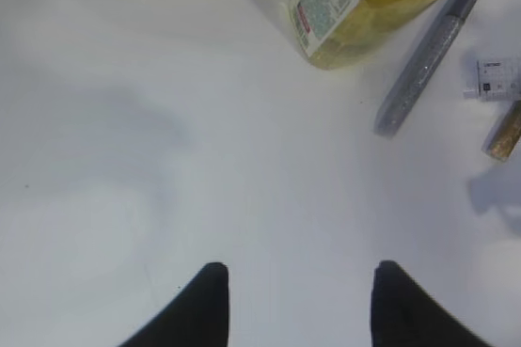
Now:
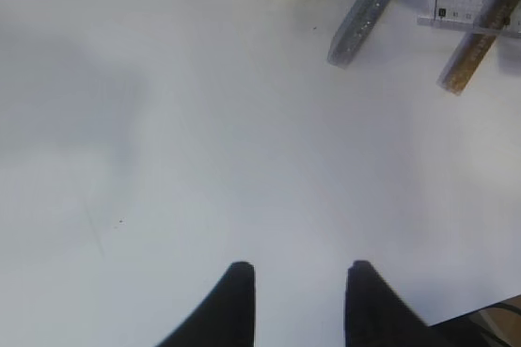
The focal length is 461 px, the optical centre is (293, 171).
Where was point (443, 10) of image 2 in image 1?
[487, 85]
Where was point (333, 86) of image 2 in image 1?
[379, 156]
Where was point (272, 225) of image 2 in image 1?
[322, 291]
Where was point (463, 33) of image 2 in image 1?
[507, 102]
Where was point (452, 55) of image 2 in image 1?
[496, 123]
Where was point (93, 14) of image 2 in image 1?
[163, 98]
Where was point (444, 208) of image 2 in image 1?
[495, 275]
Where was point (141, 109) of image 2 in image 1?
[201, 181]
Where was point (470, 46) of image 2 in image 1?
[513, 114]
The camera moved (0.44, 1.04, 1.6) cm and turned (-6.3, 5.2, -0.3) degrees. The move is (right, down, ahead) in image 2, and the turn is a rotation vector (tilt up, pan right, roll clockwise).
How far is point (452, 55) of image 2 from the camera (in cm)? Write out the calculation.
In image 1: (496, 123)
Lens distortion: small
Corrected for the turn = (496, 123) rotated by (6.3, -5.2, 0.3) degrees = (451, 74)
Disparity in y = 74 - 55 = 19 px
Pixels from centre = 74 - 171 = -97 px
Depth = (focal length * move down - pixels from centre * move ahead) / disparity = (461 * 1.04 - (-97) * 1.6) / 19 = (479.44 - (-155.2)) / 19 = 634.64 / 19 = 33.4 cm
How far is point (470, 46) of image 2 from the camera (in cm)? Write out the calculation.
In image 1: (513, 114)
Lens distortion: small
Corrected for the turn = (513, 114) rotated by (6.3, -5.2, 0.3) degrees = (468, 66)
Disparity in y = 66 - 46 = 20 px
Pixels from centre = 66 - 171 = -105 px
Depth = (focal length * move down - pixels from centre * move ahead) / disparity = (461 * 1.04 - (-105) * 1.6) / 20 = (479.44 - (-168)) / 20 = 647.44 / 20 = 32.4 cm
